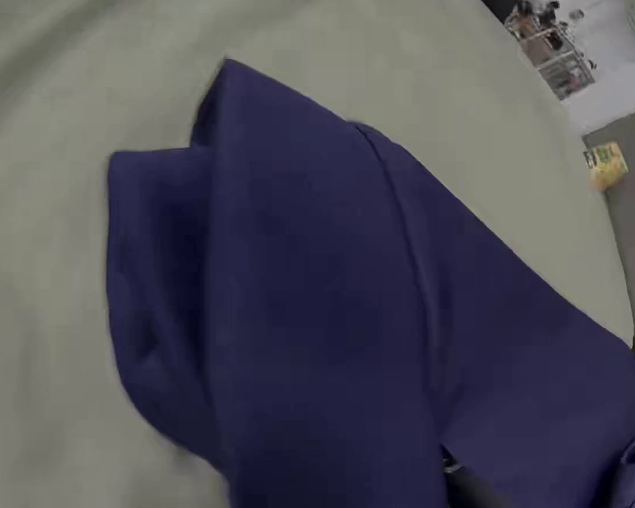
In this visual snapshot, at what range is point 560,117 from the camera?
0.680 metres

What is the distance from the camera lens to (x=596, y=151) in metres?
0.628

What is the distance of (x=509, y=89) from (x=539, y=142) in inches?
3.83

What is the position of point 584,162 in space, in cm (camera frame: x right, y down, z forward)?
(67.6, -28.0, 65.6)

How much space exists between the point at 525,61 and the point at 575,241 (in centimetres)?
71.2

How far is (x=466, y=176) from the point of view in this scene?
8.47 inches

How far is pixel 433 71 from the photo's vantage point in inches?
10.16

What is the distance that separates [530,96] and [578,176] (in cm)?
19.0

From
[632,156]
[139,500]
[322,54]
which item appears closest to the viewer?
[139,500]

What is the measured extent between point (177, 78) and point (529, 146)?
0.397m

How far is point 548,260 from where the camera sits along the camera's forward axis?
0.833ft

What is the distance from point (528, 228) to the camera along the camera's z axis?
24.8 centimetres

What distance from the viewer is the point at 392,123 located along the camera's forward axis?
0.188 meters

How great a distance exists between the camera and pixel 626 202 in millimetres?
619

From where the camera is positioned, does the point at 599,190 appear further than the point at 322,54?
Yes

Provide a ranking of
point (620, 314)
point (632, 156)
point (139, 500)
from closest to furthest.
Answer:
point (139, 500) < point (620, 314) < point (632, 156)

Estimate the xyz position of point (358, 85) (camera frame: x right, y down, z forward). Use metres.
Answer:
(0.020, -0.102, 0.185)

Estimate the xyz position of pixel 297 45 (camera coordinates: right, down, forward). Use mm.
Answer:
(-18, -121, 171)

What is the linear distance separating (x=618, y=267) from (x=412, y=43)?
0.689 metres

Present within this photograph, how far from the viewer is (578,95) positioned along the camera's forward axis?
105.8 cm

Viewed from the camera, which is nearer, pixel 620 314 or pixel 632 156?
pixel 620 314

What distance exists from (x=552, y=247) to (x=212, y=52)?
32.6 cm

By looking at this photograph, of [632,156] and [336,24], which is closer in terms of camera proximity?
[336,24]
